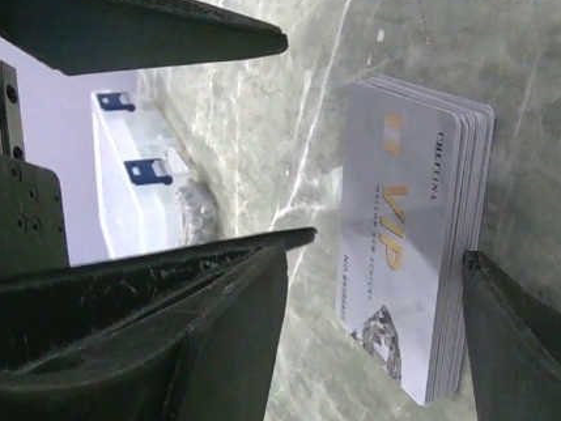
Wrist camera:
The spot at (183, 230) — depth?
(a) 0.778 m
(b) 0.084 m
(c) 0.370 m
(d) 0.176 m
(c) 0.370 m
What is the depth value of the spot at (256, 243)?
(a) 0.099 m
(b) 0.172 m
(b) 0.172 m
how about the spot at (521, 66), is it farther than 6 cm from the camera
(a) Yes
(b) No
(a) Yes
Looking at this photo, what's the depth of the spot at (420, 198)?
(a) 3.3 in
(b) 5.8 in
(b) 5.8 in
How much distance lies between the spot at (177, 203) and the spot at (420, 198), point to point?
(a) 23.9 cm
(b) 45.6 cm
(a) 23.9 cm
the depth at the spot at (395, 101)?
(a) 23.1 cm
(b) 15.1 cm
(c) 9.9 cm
(b) 15.1 cm
